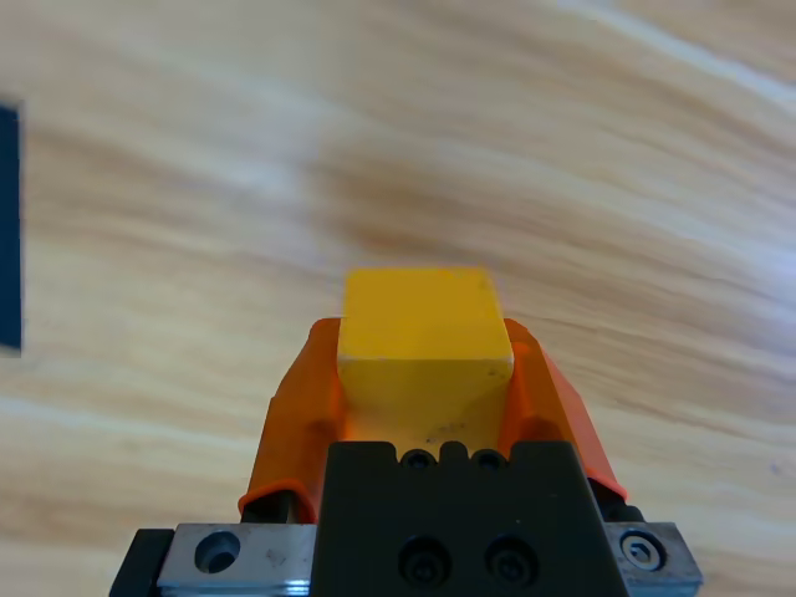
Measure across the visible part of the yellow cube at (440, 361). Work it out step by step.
Actual size ≈ 4.3 cm
Edges: (338, 361), (514, 361)
Apparent size = 514 − 338 = 176 px
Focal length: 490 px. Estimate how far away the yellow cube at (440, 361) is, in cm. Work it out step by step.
Depth = focal length × actual size ÷ apparent size = 490 × 4.3 ÷ 176 = 12.0 cm
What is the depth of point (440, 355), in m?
0.119
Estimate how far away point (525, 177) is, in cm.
19.0
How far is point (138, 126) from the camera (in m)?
0.168
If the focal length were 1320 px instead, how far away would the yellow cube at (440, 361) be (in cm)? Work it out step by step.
Depth = focal length × actual size ÷ apparent size = 1320 × 4.3 ÷ 176 = 32.2 cm
